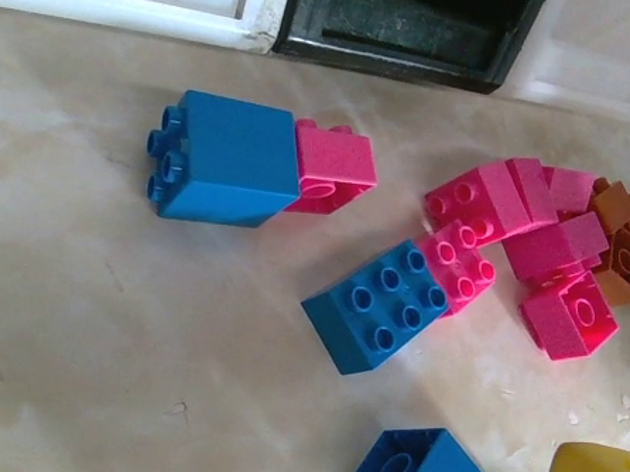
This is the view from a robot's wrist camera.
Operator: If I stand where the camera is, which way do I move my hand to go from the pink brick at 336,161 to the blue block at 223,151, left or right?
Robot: left
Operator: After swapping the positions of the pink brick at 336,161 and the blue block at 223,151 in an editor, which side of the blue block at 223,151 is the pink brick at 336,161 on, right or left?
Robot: left
